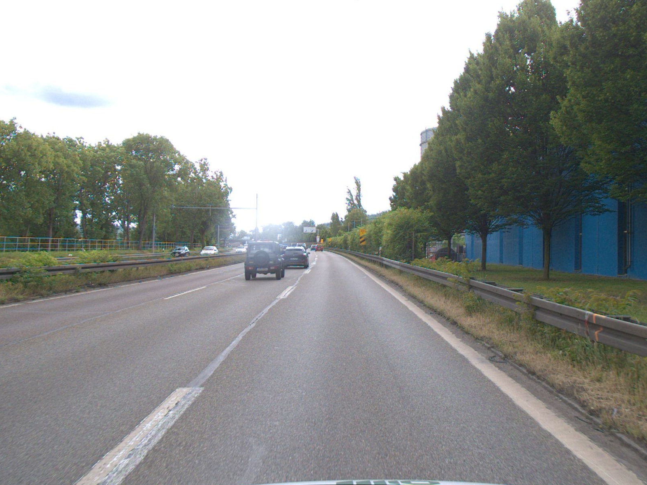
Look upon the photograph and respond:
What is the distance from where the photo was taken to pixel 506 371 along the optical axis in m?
7.85

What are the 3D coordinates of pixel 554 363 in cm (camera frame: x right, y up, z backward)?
(271, -135, -756)

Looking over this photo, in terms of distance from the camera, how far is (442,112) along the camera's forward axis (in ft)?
142

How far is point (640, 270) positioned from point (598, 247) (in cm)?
536

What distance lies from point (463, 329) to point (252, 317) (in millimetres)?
4798

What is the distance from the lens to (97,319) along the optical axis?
13692 millimetres

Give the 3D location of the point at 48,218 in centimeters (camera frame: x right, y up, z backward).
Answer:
(-2866, 241, -6949)

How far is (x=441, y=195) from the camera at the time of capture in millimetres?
43058

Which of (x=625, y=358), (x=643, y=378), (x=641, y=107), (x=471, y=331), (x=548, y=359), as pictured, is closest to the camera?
(x=643, y=378)

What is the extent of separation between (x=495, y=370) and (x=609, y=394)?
196 centimetres

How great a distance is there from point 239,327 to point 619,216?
29.2 meters

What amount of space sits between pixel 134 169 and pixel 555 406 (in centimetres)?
7852

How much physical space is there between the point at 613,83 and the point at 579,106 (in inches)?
42.9

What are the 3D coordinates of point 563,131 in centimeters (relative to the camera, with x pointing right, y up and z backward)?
(820, 362, -2198)

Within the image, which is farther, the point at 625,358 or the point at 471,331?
the point at 471,331

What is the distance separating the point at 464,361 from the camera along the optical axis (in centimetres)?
858

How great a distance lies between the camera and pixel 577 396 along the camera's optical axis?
629 centimetres

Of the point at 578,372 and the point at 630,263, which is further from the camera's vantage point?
the point at 630,263

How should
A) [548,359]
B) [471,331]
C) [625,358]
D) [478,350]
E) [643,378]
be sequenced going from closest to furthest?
[643,378]
[625,358]
[548,359]
[478,350]
[471,331]

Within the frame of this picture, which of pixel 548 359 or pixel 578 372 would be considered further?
pixel 548 359

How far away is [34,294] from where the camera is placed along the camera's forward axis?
63.7 ft

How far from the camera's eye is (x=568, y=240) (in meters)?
43.0

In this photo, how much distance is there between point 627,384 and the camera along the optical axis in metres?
6.16
